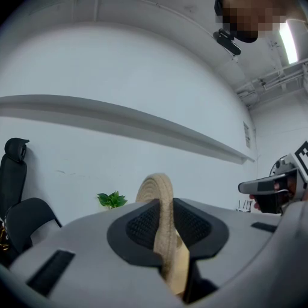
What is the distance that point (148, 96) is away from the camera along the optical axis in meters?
0.643

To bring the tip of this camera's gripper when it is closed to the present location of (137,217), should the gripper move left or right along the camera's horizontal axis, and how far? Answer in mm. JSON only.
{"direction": "left", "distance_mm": 38}

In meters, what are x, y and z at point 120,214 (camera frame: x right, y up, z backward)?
(-0.030, -0.052, -0.068)

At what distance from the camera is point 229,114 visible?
1.115 m

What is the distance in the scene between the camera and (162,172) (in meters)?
0.796

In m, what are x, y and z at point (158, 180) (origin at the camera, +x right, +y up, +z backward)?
(0.007, -0.040, -0.132)

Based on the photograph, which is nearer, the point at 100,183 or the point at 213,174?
the point at 100,183

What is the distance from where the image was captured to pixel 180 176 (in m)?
0.852

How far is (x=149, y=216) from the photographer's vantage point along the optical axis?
87 mm

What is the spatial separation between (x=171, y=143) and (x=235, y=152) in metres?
1.185

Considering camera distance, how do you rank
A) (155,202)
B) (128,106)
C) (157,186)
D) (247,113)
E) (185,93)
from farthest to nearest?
(247,113) > (185,93) > (128,106) > (157,186) > (155,202)

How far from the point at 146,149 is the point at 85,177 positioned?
518 millimetres

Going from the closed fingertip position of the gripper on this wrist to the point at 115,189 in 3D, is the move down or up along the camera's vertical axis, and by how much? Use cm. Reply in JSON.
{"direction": "down", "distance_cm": 21.3}

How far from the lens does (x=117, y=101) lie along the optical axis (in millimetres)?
558

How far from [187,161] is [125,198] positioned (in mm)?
680

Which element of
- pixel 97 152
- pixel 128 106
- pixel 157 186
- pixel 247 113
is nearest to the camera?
pixel 157 186

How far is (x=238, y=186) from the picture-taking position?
145 millimetres

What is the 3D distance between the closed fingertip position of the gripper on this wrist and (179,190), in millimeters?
813

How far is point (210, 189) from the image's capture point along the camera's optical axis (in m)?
0.986

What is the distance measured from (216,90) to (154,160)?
1.536 meters

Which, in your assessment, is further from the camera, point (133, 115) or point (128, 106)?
point (133, 115)

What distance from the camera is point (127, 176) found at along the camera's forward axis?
69.5 cm

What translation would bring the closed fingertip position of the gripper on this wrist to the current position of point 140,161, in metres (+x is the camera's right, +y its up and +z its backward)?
(-0.134, -0.013, -0.634)

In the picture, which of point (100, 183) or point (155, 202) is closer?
point (155, 202)

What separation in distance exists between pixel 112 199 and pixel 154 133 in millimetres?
621

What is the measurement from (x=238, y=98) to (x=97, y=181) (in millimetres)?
3259

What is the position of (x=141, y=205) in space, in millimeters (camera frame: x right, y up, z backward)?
(-15, -57, -92)
